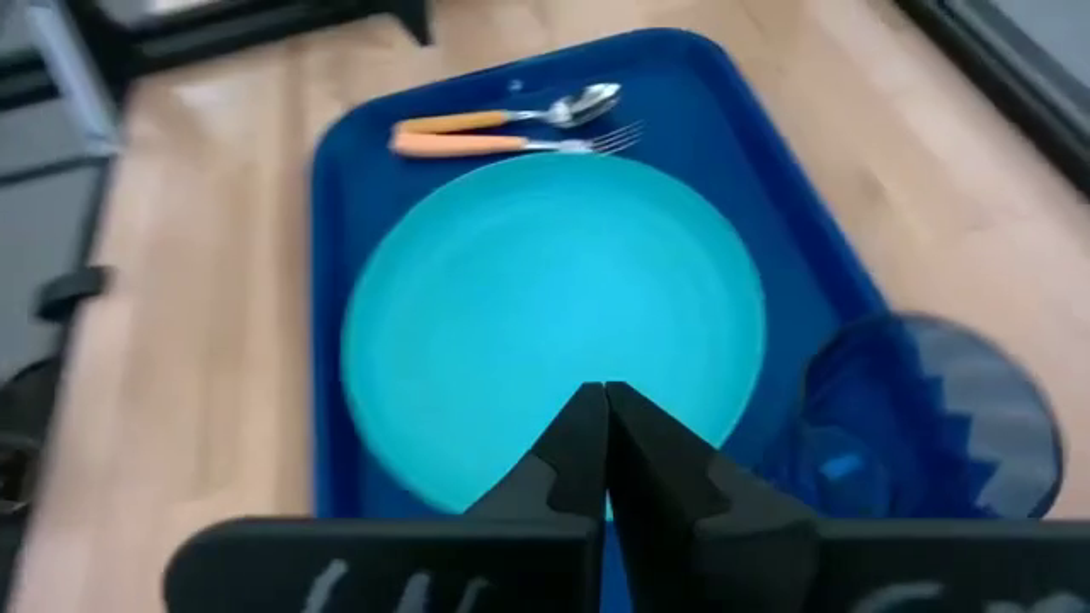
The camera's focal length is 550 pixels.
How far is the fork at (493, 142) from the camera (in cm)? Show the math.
True size ≈ 20.4 cm
Edge pixels: (390, 147), (639, 137)
Size in the image = sqrt((639 - 390)^2 + (147 - 137)^2) = 249 px
Distance = focal length * true size / size in the image = 550 * 20.4 / 249 = 45.1 cm
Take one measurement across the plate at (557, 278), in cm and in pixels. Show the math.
True size ≈ 25.0 cm
Edge pixels: (343, 371), (752, 267)
Size in the image = sqrt((752 - 343)^2 + (371 - 267)^2) = 422 px
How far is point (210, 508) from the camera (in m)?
0.338
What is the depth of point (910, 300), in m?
0.344
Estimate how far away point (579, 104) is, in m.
0.443
